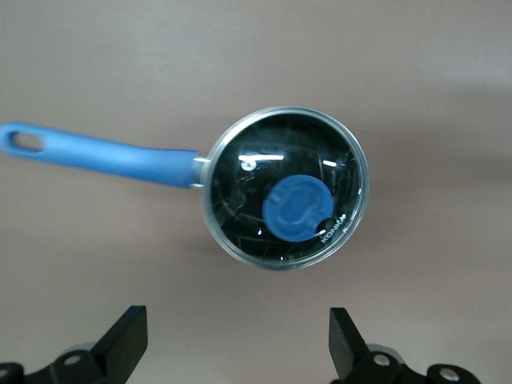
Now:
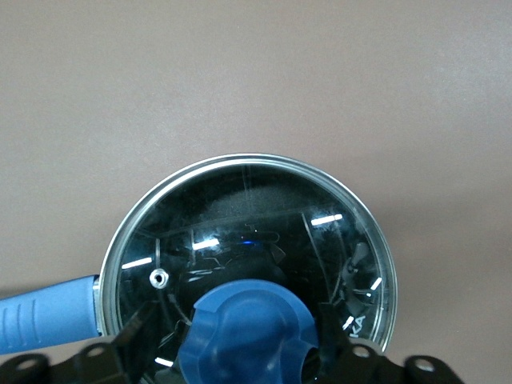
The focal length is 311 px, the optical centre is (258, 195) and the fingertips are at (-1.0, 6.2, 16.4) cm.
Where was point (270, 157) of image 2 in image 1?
[318, 112]
